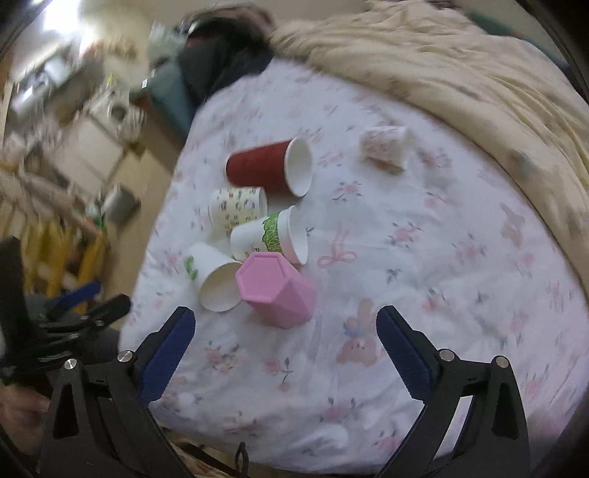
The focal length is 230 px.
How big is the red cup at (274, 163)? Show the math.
Real span ≈ 13.3 cm
Edges: (229, 157), (312, 169)
Span in the image = sqrt((312 - 229)^2 + (169 - 157)^2) = 84 px
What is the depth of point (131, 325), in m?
0.289
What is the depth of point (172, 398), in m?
0.236
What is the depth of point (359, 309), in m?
0.242
